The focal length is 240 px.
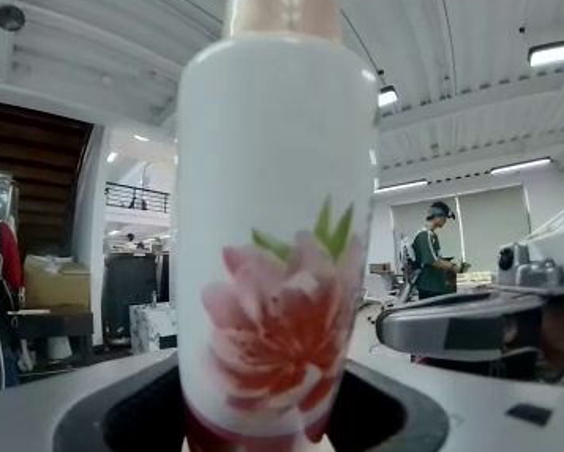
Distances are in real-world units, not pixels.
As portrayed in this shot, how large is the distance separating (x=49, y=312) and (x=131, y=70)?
2189 millimetres

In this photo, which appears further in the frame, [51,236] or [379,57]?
[51,236]

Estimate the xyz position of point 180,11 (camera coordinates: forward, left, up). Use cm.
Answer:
(127.2, 68.0, 156.5)

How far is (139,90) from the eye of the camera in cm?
200.6

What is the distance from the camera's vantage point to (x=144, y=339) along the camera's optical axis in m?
1.70

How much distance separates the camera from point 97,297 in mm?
1879

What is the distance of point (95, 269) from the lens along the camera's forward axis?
190.5 centimetres

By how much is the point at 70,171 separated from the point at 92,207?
3.364 ft

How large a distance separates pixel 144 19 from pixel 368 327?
487.3 cm

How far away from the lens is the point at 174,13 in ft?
4.17

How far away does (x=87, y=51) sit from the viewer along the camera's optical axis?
133.4 centimetres

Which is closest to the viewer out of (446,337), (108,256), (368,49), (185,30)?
(446,337)

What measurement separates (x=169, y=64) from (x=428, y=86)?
2.61 meters

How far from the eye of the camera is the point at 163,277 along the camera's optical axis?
8.935 feet

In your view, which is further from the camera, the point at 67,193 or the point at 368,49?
the point at 67,193

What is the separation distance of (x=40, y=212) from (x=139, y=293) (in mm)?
2053

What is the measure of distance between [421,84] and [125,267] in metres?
3.79

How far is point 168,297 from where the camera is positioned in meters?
2.69

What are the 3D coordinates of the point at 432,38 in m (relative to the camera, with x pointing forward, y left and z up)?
(1.602, -1.344, 1.603)

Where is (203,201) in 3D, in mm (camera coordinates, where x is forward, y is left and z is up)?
(54, 19, 6)

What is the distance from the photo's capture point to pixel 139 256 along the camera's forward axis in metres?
2.35

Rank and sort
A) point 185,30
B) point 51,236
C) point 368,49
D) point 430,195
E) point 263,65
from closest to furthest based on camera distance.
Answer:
point 263,65, point 185,30, point 368,49, point 51,236, point 430,195
